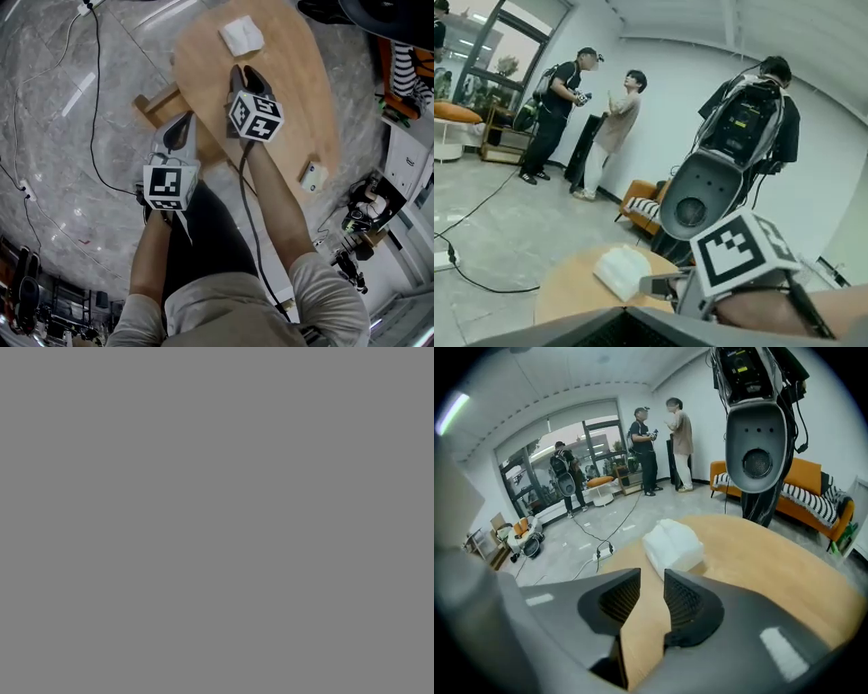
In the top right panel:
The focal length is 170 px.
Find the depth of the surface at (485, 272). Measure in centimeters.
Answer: 43.6 cm.
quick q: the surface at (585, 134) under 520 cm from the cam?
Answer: Yes.
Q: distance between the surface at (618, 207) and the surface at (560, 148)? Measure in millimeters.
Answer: 1717 mm.
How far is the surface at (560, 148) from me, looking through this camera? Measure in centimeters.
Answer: 297.7 cm.
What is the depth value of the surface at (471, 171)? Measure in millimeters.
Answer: 1145 mm.
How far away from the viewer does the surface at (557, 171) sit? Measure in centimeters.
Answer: 252.8 cm.
